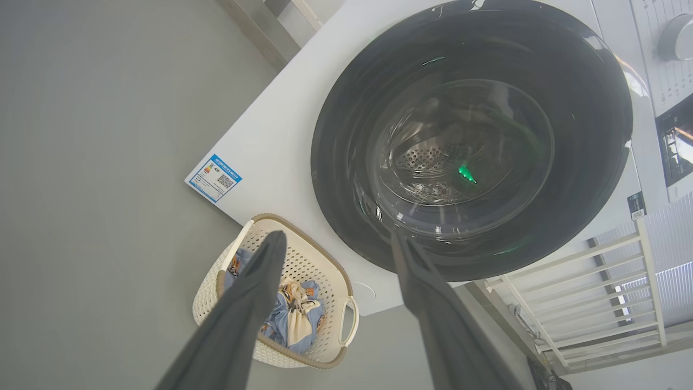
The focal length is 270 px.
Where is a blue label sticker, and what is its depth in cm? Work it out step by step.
Location: (215, 179)
Endpoints: (201, 167), (227, 191)
Size in pixels = √((227 - 201)² + (191 - 167)²) = 35 px
True size ≈ 6.5 cm
Distance from the camera = focal length · true size / size in pixels = 270 · 6.5 / 35 = 50.1 cm
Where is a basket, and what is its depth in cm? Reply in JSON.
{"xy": [309, 261], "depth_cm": 60.3}
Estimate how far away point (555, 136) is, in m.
0.407
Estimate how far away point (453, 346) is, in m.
0.065
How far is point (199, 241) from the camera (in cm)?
52.3
